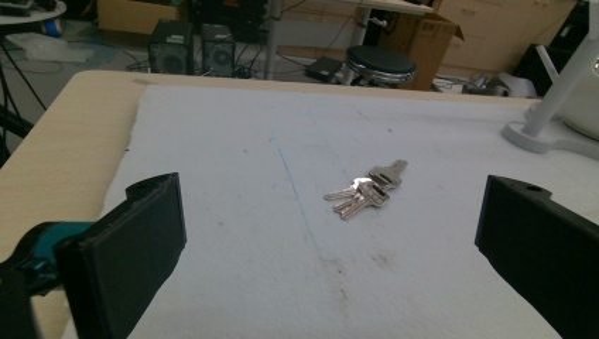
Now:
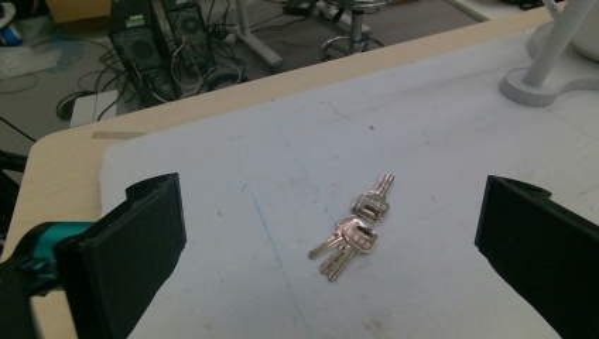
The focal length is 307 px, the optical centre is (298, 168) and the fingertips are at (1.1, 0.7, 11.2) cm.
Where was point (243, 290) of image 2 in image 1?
[259, 206]
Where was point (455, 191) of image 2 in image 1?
[460, 186]
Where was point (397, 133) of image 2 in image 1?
[412, 138]
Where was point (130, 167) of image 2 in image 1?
[169, 103]
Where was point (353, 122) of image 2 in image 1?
[374, 123]
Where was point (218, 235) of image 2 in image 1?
[241, 164]
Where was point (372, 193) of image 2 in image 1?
[387, 168]
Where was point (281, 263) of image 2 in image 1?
[298, 196]
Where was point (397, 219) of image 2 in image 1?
[408, 192]
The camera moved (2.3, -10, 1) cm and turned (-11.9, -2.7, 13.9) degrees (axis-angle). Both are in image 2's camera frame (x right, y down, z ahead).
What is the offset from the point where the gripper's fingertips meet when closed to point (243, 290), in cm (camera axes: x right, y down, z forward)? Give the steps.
Match in image 1: (259, 206)
Lens distortion: small
Without the rotation = (259, 206) rotated by (11.9, 2.7, -13.9) degrees = (276, 149)
Parallax in y = 149 - 290 = -141 px
Pixels from centre = 149 - 168 = -19 px
Depth = (focal length × move down - pixels from centre × move ahead) / parallax = (307 × (-10) - (-19) × 1) / (-141) = (-3070 - (-19)) / (-141) = -3051 / (-141) = 21.6 cm
Right of the camera = (x - centre x) × depth / focal length = (243 - 298) × 21.6 / 307 = -3.9 cm
Down from the camera = (y - centre y) × depth / focal length = (290 - 168) × 21.6 / 307 = 8.6 cm
Offset = (right, down, depth) - fingertips = (-3.9, 8.6, 21.6) - (1.1, 0.7, 11.2) = (-5.0, 7.9, 10.4) cm
Would the fingertips close on that exact spot? no
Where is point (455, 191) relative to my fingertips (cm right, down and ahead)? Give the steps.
Match in image 1: (460, 186)
Lens distortion: small
Without the rotation = (460, 186) rotated by (11.9, 2.7, -13.9) degrees = (475, 79)
Parallax in y = 79 - 191 = -112 px
Pixels from centre = 79 - 168 = -89 px
Depth = (focal length × move down - pixels from centre × move ahead) / parallax = (307 × (-10) - (-89) × 1) / (-112) = (-3070 - (-89)) / (-112) = -2981 / (-112) = 26.6 cm
Right of the camera = (x - centre x) × depth / focal length = (455 - 298) × 26.6 / 307 = 13.6 cm
Down from the camera = (y - centre y) × depth / focal length = (191 - 168) × 26.6 / 307 = 2.0 cm
Offset = (right, down, depth) - fingertips = (13.6, 2.0, 26.6) - (1.1, 0.7, 11.2) = (12.5, 1.3, 15.4) cm
Would the fingertips close on that exact spot? no
